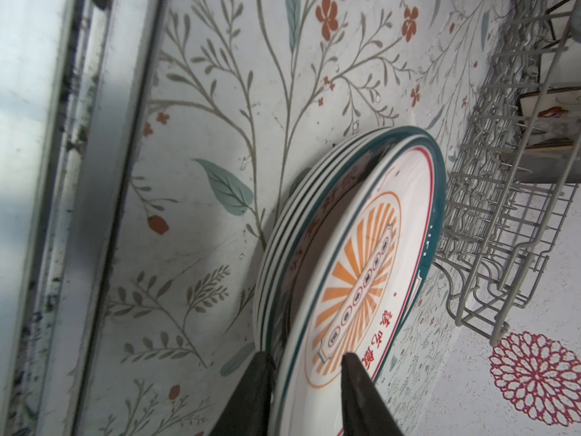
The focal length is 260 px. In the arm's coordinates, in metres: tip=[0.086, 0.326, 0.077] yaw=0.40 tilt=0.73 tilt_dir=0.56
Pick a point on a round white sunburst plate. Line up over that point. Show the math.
Round white sunburst plate: pixel (359, 276)
Where the gripper would land: (269, 332)
Error right in the image ≈ 0.077 m
Error up in the image ≈ -0.012 m (as if seen from straight overhead; perspective puts the point's pixel above the landing spot)
Image right, in the arm's axes = (cos(yaw), sin(yaw)) = (cos(0.40), sin(0.40)) = (0.921, 0.389)
Image up, in the arm's axes = (-sin(yaw), cos(yaw)) = (-0.389, 0.921)
Move = error right * image right + error up * image up = 0.077 * (0.921, 0.389) + (-0.012) * (-0.389, 0.921) = (0.076, 0.019) m
Goal = tip + move = (0.086, 0.326) + (0.076, 0.019) = (0.162, 0.345) m
Length of the move = sqrt(0.076^2 + 0.019^2) = 0.078 m
Already lined up (within 0.02 m)? 0.078 >= 0.02, so no
